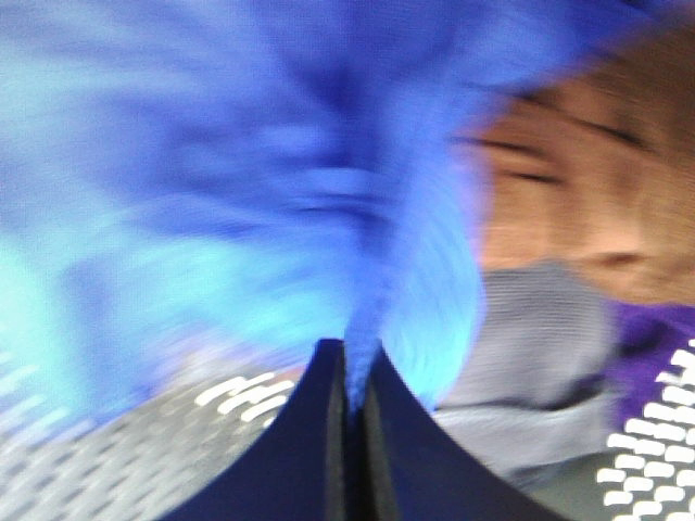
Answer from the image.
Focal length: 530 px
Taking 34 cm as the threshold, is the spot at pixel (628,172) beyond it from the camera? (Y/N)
N
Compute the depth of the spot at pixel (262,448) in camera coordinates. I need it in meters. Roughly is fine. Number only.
0.08
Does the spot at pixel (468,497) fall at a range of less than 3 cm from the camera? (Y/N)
N
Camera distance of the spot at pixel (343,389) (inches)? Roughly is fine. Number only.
4
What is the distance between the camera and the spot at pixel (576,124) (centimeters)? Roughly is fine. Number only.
18
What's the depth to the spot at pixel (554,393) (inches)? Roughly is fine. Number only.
8
